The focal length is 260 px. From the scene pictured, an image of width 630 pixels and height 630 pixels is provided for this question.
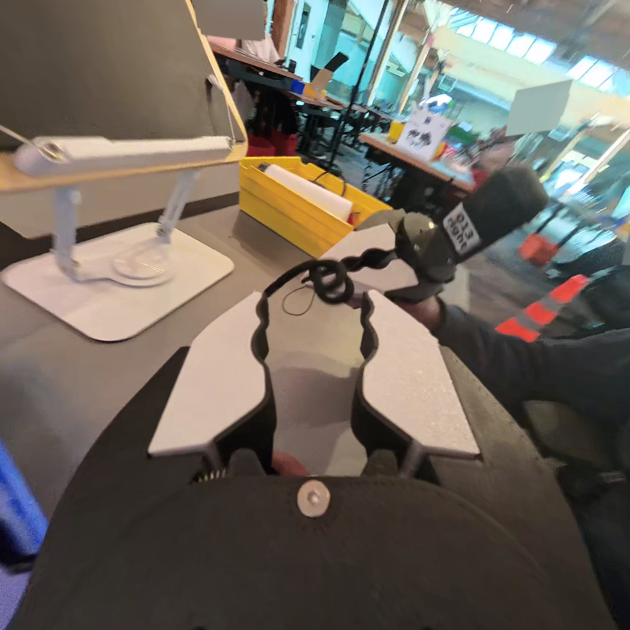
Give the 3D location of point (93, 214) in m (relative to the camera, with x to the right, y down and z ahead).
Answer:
(-0.354, -0.161, 0.423)

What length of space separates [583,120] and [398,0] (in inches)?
158.33

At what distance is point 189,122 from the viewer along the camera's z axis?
29.2 centimetres

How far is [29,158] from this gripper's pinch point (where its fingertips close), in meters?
0.214

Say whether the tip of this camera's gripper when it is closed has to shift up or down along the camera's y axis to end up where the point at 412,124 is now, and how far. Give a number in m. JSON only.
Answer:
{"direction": "up", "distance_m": 1.202}

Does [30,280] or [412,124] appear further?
[412,124]

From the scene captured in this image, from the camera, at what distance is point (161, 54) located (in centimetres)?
27.7

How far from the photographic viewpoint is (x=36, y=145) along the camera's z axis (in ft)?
0.566

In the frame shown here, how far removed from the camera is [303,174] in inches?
26.67

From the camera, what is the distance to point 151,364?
281mm

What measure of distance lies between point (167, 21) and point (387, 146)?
5.270ft

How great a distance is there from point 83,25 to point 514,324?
1.605 m

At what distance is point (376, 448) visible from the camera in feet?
0.234

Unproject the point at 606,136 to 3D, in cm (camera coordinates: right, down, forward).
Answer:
(515.6, -316.6, 467.5)

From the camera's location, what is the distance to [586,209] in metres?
3.869

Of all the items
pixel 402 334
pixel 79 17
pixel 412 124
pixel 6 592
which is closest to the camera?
pixel 402 334

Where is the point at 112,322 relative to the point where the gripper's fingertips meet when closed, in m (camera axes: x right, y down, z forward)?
(-0.228, 0.019, 0.155)

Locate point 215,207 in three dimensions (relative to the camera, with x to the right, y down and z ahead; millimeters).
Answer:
(-212, -229, 563)

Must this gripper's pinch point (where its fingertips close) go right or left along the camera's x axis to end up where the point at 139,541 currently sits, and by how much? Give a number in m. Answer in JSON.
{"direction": "left", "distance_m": 0.029}

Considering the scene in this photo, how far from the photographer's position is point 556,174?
190.36 inches

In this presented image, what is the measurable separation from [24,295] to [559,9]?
7254mm

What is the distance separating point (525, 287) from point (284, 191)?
346.4 centimetres

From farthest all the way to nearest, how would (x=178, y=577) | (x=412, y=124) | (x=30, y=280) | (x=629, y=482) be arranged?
1. (x=412, y=124)
2. (x=30, y=280)
3. (x=629, y=482)
4. (x=178, y=577)

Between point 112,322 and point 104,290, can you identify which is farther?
point 104,290

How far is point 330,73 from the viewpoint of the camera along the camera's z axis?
303.6 centimetres

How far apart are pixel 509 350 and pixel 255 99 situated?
384.8 cm
